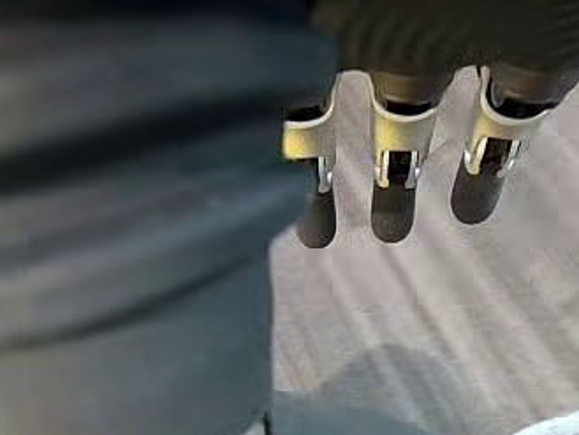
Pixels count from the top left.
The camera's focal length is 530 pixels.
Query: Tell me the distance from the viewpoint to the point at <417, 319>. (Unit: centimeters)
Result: 64
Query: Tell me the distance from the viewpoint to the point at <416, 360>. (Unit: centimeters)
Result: 62
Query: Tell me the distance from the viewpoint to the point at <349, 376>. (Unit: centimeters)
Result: 66
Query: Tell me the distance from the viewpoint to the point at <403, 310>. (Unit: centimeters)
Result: 65
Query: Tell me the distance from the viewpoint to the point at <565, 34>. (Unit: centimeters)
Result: 8
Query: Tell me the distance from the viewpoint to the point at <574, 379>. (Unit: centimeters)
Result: 51
